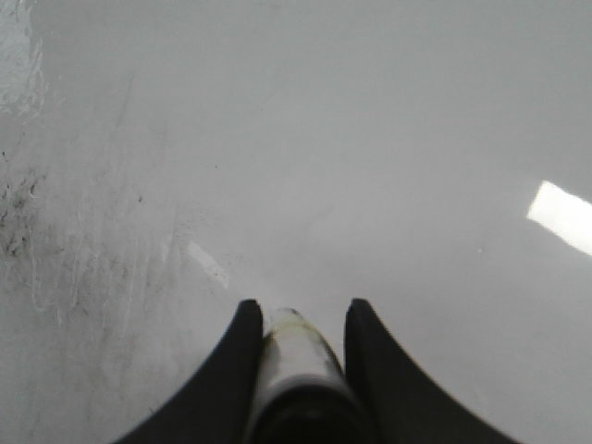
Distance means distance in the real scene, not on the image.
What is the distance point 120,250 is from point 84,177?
0.173ft

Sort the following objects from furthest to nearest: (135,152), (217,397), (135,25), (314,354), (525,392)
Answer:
1. (135,25)
2. (135,152)
3. (525,392)
4. (314,354)
5. (217,397)

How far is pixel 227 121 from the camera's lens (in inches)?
9.03

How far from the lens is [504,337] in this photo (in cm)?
16.0

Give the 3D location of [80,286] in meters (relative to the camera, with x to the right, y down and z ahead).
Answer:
(-0.106, 0.036, 0.221)

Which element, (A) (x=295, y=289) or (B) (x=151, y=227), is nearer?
(A) (x=295, y=289)

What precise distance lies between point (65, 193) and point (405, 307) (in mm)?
187

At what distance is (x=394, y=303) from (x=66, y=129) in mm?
209

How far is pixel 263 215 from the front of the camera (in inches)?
8.08

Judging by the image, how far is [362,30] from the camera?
221 millimetres

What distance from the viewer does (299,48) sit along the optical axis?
23.0 centimetres

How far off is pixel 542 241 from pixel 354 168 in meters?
0.08

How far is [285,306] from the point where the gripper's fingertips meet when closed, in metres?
0.07

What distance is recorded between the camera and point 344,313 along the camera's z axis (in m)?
0.18

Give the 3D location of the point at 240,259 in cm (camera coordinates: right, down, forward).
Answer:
(-2.7, 2.1, 20.1)

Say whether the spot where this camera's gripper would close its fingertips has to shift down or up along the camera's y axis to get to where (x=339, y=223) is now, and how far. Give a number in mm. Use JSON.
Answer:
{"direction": "up", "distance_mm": 27}

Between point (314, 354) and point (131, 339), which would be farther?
point (131, 339)

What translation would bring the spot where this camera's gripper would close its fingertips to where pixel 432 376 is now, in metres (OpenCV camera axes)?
(0.047, 0.027, 0.045)

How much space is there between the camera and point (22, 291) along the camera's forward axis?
229mm

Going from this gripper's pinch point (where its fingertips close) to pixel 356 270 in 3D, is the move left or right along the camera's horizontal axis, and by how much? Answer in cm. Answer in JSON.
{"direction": "right", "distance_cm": 2.2}

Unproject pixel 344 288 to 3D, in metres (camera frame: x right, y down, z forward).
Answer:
(0.018, 0.031, 0.183)

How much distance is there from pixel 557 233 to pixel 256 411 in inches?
5.30

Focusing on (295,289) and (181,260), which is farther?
(181,260)

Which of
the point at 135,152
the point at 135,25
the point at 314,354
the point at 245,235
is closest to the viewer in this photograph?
the point at 314,354

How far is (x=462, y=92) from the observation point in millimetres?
195

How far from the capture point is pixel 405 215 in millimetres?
184

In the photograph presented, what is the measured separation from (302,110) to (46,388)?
17.3 cm
